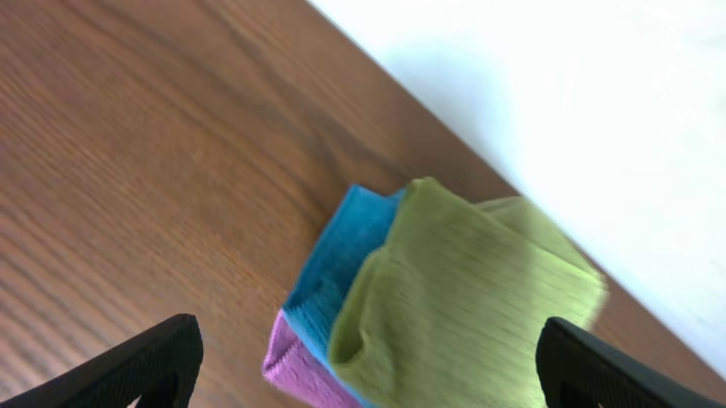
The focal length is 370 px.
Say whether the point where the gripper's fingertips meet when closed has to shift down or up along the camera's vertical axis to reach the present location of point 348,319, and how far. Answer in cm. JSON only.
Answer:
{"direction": "down", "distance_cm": 2.5}

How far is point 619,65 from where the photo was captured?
0.849ft

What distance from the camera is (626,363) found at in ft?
0.222

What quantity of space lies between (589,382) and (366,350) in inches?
4.53

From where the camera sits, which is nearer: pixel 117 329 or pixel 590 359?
pixel 590 359

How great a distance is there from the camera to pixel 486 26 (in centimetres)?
29.3

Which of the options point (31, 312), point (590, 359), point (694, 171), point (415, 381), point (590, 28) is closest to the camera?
point (590, 359)

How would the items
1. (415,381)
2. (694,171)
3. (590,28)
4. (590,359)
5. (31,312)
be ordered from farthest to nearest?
(694,171) > (590,28) > (31,312) > (415,381) > (590,359)

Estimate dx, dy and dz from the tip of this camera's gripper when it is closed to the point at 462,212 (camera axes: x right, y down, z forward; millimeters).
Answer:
(55, -29, 111)

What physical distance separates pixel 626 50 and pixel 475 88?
11.6 centimetres

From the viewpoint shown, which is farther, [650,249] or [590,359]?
[650,249]

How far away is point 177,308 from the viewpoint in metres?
0.235

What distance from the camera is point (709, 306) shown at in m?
0.350

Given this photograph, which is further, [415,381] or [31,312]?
[31,312]

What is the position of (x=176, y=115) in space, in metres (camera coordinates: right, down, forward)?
(-0.139, -0.066, 0.268)

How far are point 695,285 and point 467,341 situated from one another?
29.1 centimetres

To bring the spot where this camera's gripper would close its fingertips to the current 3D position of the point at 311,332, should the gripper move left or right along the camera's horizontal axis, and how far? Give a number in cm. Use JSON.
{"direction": "left", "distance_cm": 2.7}

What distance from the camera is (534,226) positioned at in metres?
0.219

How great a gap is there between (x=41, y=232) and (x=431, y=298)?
237mm

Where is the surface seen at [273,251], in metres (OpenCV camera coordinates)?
(-0.066, 0.033, 0.263)

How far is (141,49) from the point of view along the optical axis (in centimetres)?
27.4

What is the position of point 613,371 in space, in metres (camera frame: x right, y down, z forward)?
(0.045, 0.031, 0.067)

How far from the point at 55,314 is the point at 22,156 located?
0.102 meters

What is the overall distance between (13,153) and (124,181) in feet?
0.211

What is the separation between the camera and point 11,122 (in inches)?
9.21

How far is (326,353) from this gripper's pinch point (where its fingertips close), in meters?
0.103

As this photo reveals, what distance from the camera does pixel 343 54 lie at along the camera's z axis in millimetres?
331
